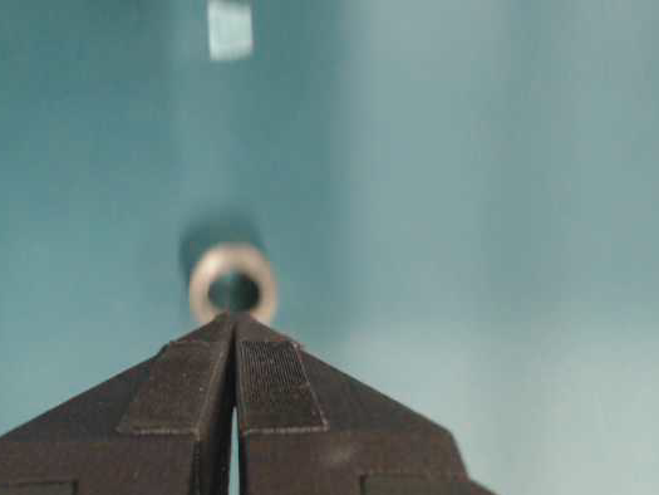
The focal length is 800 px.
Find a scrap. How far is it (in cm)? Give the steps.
Pixel: (230, 27)
Edges: (207, 30), (252, 30)
Size in pixels = 252 - 207 = 45 px
Actual size ≈ 1.2 cm
Depth = focal length × actual size / size in pixels = 800 × 1.2 / 45 = 21.3 cm
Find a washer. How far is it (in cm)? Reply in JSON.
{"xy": [232, 255], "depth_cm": 21.0}
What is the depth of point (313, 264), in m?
0.220
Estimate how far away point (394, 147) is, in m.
0.216
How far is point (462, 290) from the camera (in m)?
0.222
